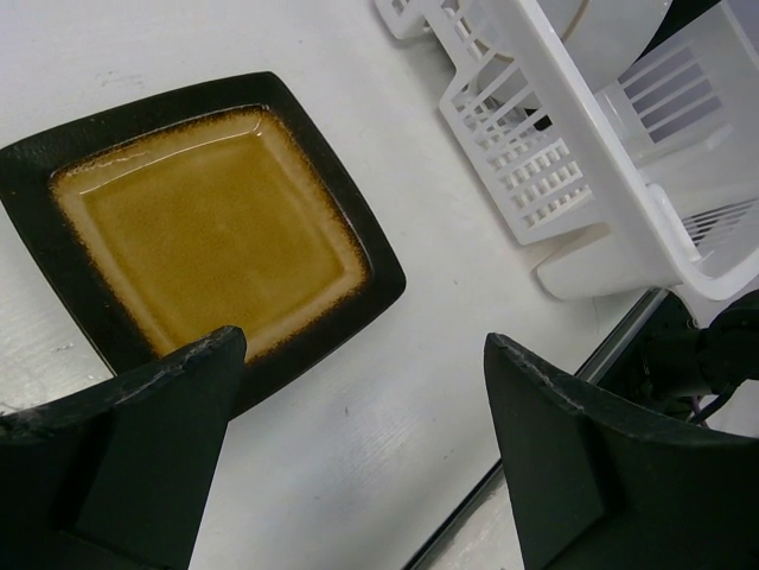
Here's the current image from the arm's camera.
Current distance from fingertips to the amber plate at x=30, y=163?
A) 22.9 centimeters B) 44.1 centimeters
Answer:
A) 22.9 centimeters
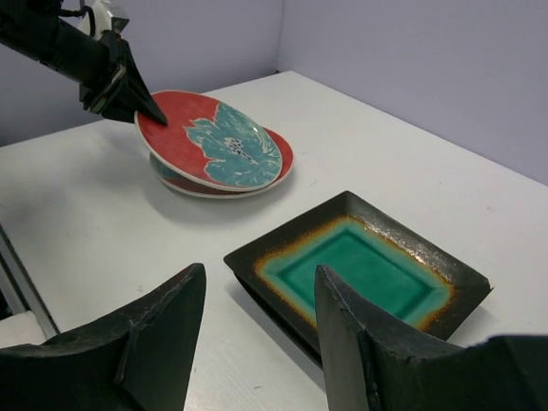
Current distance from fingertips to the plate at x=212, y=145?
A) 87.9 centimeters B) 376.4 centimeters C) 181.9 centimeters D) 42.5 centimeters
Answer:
D) 42.5 centimeters
